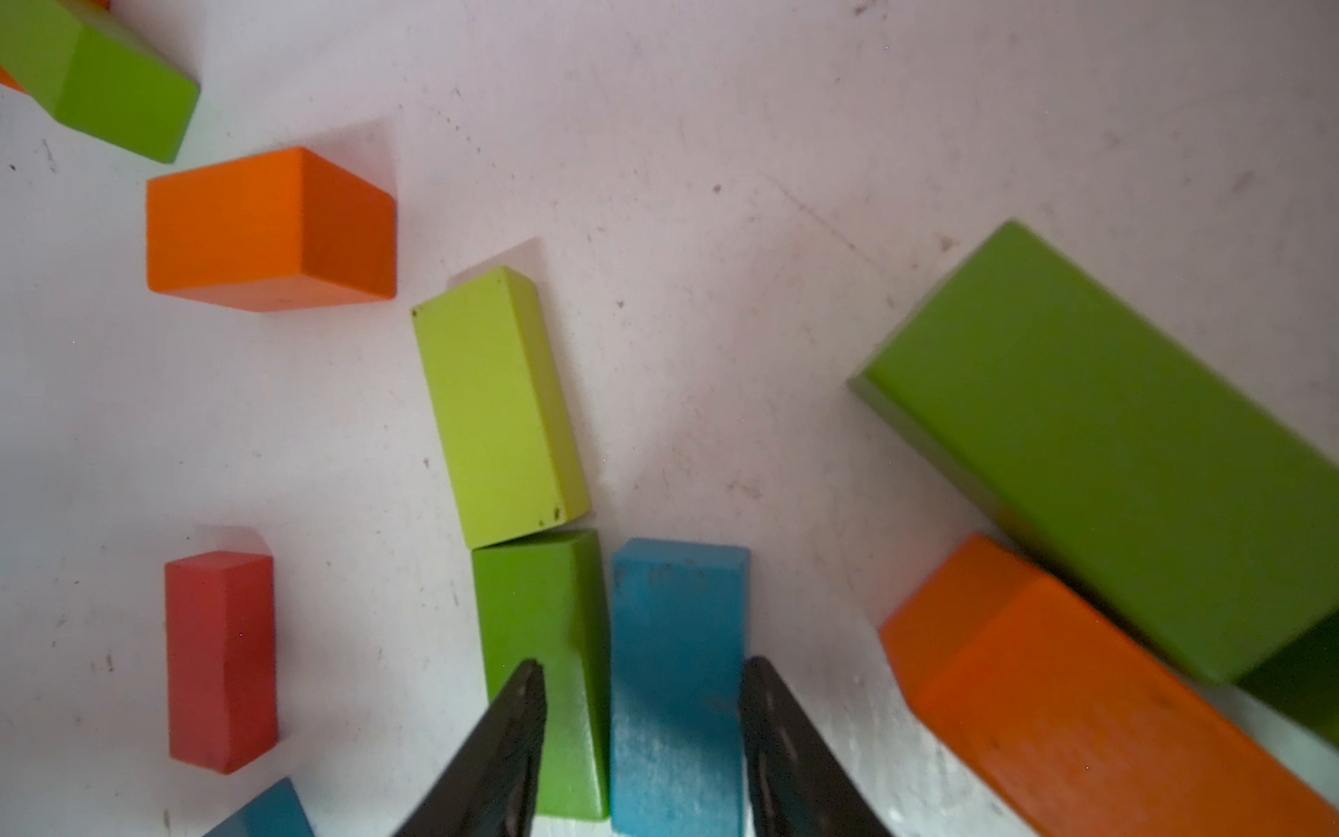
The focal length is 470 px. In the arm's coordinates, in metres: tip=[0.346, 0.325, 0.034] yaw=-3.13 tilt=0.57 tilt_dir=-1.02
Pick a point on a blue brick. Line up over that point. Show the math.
Blue brick: at (678, 653)
Spot straight below the gripper: (663, 663)
Offset right in the image ≈ 0.003 m
Offset up in the image ≈ 0.002 m
Image right, in the arm's axes = (cos(yaw), sin(yaw)) = (cos(-3.13), sin(-3.13)) = (-1.000, -0.012)
Image up, in the arm's axes = (-sin(yaw), cos(yaw)) = (0.012, -1.000)
Move = offset right · image right + offset up · image up = 0.003 · (-1.000, -0.012) + 0.002 · (0.012, -1.000) = (-0.003, -0.002) m
Goal = tip + move = (0.346, 0.325) + (-0.003, -0.002) = (0.343, 0.323) m
Distance to move = √((-0.003)² + (-0.002)²) = 0.004 m
Lined up already (within 0.02 m)? 0.004 < 0.02, so yes
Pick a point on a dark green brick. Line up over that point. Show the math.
Dark green brick: at (1110, 448)
Spot straight below the gripper: (663, 663)
Offset right in the image ≈ 0.071 m
Offset up in the image ≈ 0.046 m
Image right, in the arm's axes = (cos(yaw), sin(yaw)) = (cos(-3.13), sin(-3.13)) = (-1.000, -0.012)
Image up, in the arm's axes = (-sin(yaw), cos(yaw)) = (0.012, -1.000)
Move = offset right · image right + offset up · image up = 0.071 · (-1.000, -0.012) + 0.046 · (0.012, -1.000) = (-0.070, -0.047) m
Goal = tip + move = (0.346, 0.325) + (-0.070, -0.047) = (0.276, 0.278) m
Distance to move = √((-0.070)² + (-0.047)²) = 0.084 m
Lined up already (within 0.02 m)? 0.084 ≥ 0.02, so no
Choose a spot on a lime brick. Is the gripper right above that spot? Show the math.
Lime brick: at (500, 406)
Spot straight below the gripper: (663, 663)
Offset right in the image ≈ -0.040 m
Offset up in the image ≈ 0.053 m
Image right, in the arm's axes = (cos(yaw), sin(yaw)) = (cos(-3.13), sin(-3.13)) = (-1.000, -0.012)
Image up, in the arm's axes = (-sin(yaw), cos(yaw)) = (0.012, -1.000)
Move = offset right · image right + offset up · image up = -0.040 · (-1.000, -0.012) + 0.053 · (0.012, -1.000) = (0.041, -0.053) m
Goal = tip + move = (0.346, 0.325) + (0.041, -0.053) = (0.387, 0.272) m
Distance to move = √(0.041² + (-0.053)²) = 0.067 m
Lined up (within 0.02 m)? 0.067 ≥ 0.02, so no
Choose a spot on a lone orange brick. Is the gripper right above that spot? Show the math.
Lone orange brick: at (266, 224)
Spot straight below the gripper: (663, 663)
Offset right in the image ≈ -0.097 m
Offset up in the image ≈ 0.095 m
Image right, in the arm's axes = (cos(yaw), sin(yaw)) = (cos(-3.13), sin(-3.13)) = (-1.000, -0.012)
Image up, in the arm's axes = (-sin(yaw), cos(yaw)) = (0.012, -1.000)
Move = offset right · image right + offset up · image up = -0.097 · (-1.000, -0.012) + 0.095 · (0.012, -1.000) = (0.098, -0.094) m
Goal = tip + move = (0.346, 0.325) + (0.098, -0.094) = (0.444, 0.231) m
Distance to move = √(0.098² + (-0.094)²) = 0.136 m
Lined up (within 0.02 m)? 0.136 ≥ 0.02, so no
